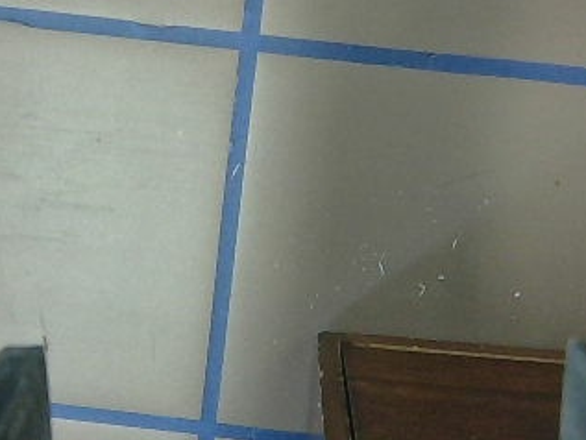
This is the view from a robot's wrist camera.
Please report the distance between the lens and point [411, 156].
48.0 centimeters.
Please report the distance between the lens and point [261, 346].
51.7 centimeters.
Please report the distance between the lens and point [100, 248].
49.8 centimeters.
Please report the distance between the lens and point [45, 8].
45.3 centimeters.
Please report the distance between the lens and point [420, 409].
44.0 centimeters.
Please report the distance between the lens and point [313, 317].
51.1 centimeters.
